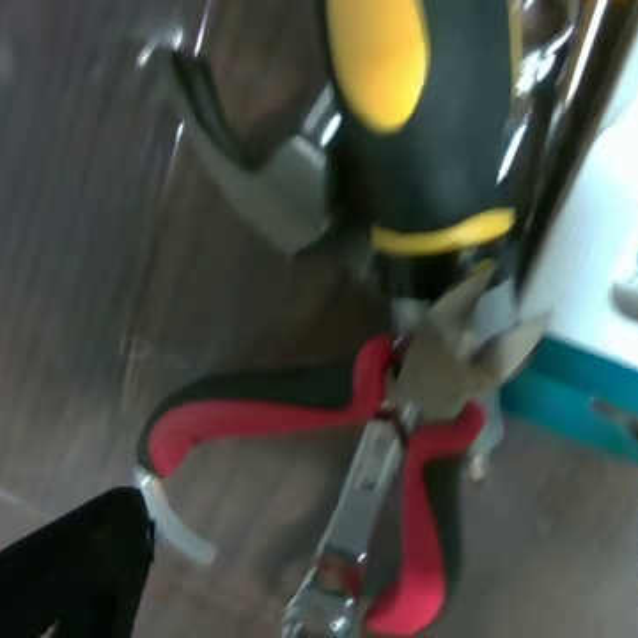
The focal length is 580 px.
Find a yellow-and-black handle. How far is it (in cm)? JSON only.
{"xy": [404, 123], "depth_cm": 8.2}
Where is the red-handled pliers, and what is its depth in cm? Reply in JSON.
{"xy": [371, 380], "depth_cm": 11.4}
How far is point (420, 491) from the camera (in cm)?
11.7
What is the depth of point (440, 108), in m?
0.082
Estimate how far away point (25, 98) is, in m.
0.139
